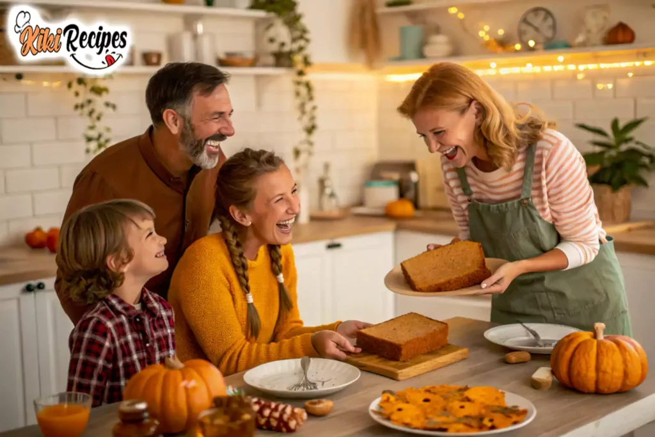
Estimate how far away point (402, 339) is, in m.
2.256
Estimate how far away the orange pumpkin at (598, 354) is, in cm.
195.9
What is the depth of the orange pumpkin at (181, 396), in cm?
168.1
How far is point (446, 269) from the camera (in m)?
2.578
